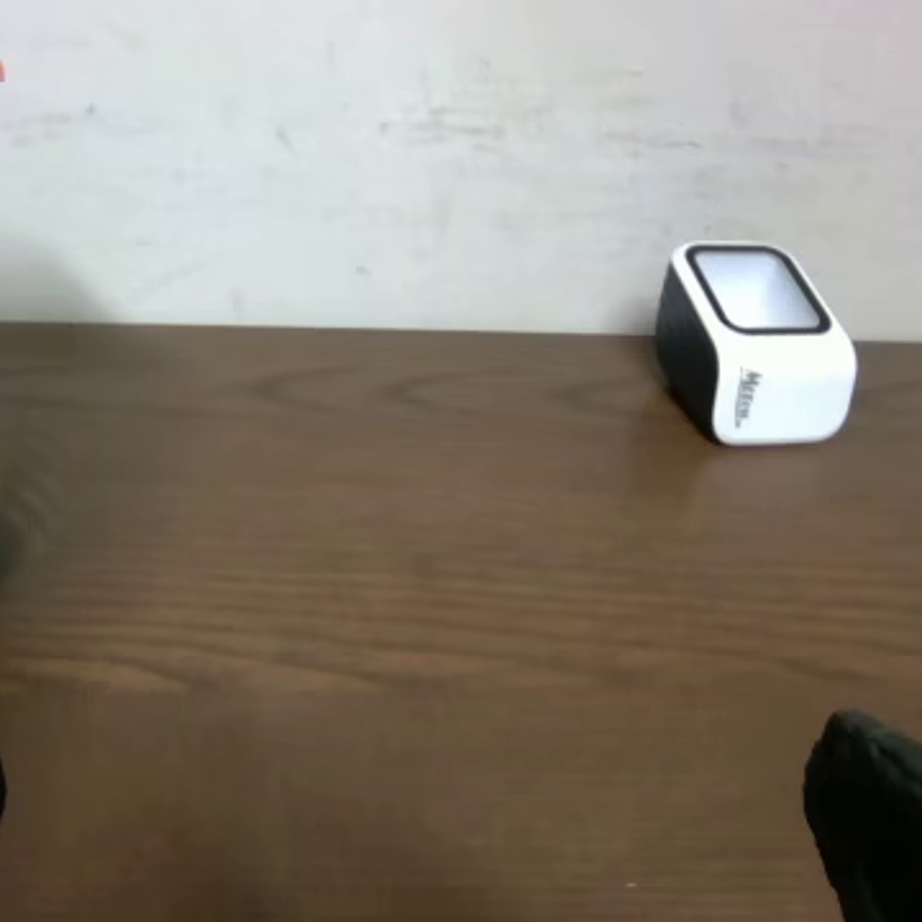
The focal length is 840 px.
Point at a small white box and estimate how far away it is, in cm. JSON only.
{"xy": [759, 359], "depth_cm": 46.1}
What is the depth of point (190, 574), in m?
0.374
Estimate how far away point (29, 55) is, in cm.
50.2
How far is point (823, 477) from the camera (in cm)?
46.7
